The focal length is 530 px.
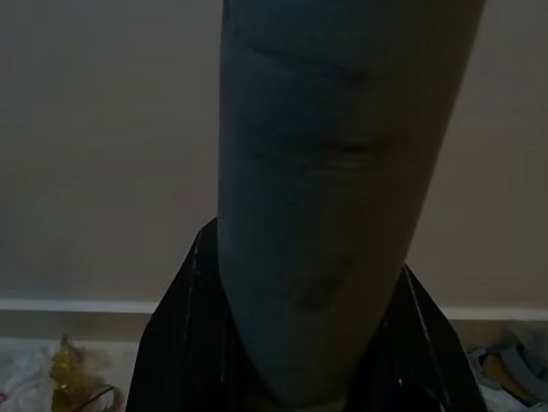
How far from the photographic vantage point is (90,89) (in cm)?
42.4

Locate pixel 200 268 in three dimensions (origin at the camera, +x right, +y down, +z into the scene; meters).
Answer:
(-0.010, 0.009, 0.075)

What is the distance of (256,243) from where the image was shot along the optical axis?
0.199 feet

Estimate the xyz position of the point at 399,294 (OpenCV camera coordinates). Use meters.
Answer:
(0.017, 0.012, 0.075)

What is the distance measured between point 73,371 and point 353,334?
2.267ft

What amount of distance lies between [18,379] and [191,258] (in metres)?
0.67

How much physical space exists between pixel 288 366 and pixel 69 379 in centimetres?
67.8

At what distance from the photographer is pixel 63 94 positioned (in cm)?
43.0

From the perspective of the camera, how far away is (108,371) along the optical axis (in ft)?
2.28

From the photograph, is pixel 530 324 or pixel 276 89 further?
pixel 530 324

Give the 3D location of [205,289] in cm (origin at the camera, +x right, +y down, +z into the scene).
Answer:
(-0.9, 1.1, 7.2)

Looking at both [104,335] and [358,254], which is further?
[104,335]

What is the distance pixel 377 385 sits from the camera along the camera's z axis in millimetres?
68

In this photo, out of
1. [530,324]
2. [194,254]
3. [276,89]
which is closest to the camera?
[276,89]

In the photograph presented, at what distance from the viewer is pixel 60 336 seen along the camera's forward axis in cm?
71.5

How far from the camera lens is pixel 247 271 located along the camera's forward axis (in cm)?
6.3

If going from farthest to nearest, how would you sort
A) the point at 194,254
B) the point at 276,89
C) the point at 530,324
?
the point at 530,324 > the point at 194,254 > the point at 276,89

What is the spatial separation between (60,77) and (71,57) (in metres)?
0.02

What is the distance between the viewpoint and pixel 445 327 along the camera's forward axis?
0.07 m

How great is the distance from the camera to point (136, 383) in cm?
6.4

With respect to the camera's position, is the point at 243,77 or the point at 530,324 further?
the point at 530,324
